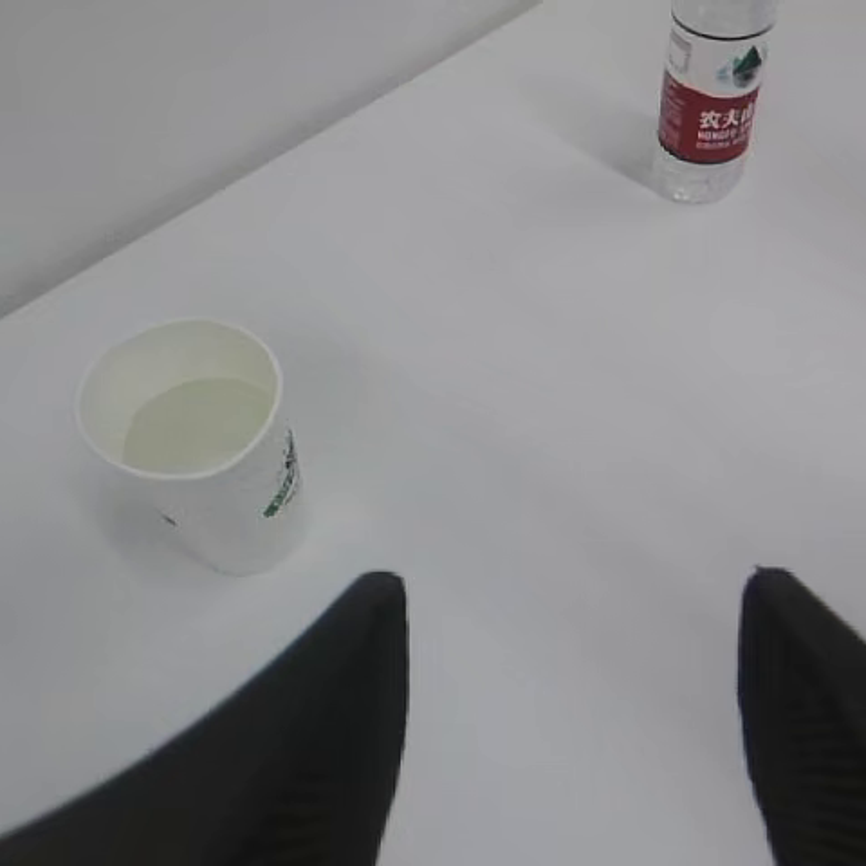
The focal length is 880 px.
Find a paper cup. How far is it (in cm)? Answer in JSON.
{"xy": [179, 406], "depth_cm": 42.7}
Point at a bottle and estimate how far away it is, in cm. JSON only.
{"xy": [715, 58], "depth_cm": 54.8}
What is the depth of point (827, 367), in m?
0.542
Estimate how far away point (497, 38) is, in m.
0.747
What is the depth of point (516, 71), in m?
0.722
